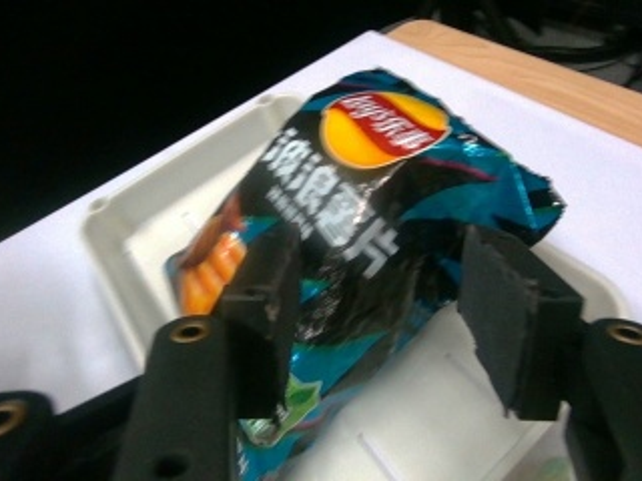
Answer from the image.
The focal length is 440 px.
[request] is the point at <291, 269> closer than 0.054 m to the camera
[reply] no
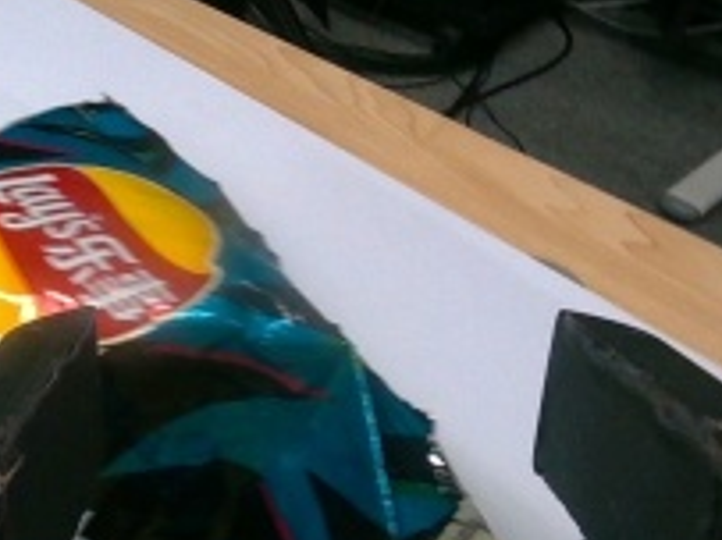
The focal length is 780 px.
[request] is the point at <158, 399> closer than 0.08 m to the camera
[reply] no
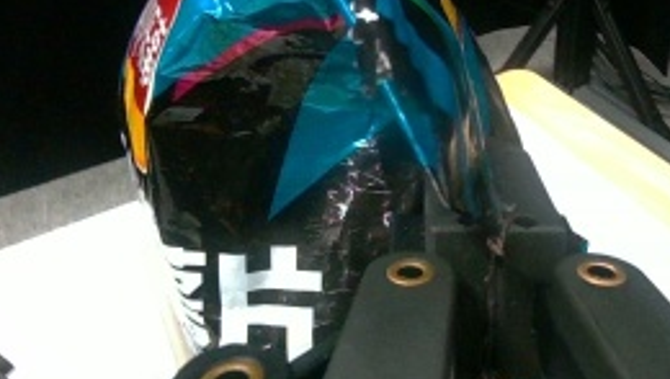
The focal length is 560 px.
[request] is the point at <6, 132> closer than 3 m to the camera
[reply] yes
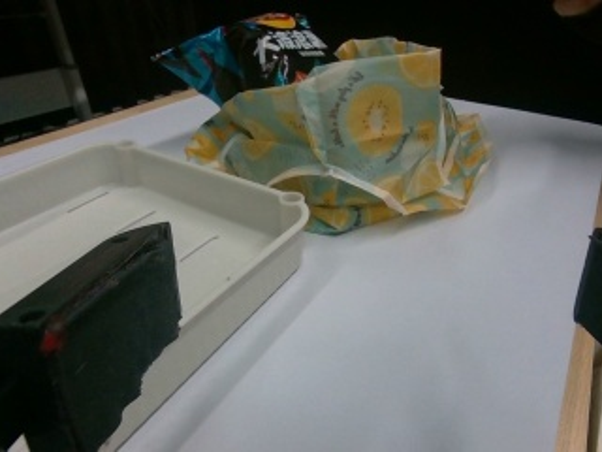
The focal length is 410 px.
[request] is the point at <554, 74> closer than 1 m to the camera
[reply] yes
